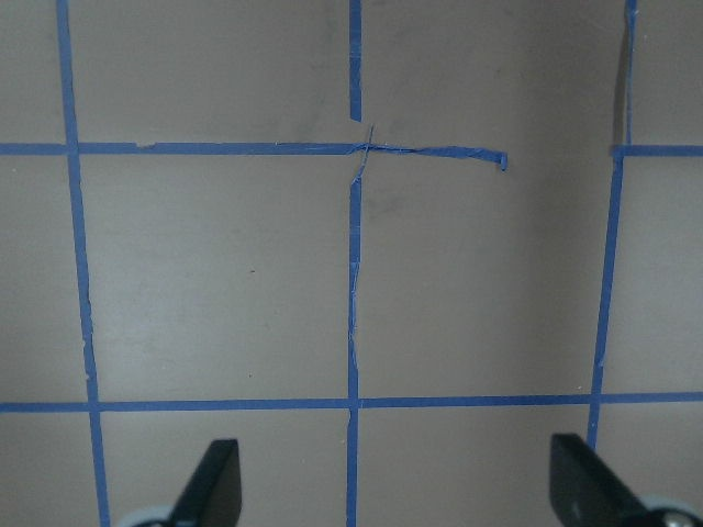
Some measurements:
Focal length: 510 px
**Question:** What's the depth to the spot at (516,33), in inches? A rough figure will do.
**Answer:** ~17 inches

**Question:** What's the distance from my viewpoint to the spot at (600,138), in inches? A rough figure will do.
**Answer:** ~18 inches

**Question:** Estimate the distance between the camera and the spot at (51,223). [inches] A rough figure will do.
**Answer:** ~18 inches

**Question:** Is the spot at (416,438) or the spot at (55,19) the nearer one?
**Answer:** the spot at (55,19)

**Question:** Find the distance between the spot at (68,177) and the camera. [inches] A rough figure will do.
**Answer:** ~18 inches

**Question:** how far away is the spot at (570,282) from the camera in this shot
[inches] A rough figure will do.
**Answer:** ~19 inches

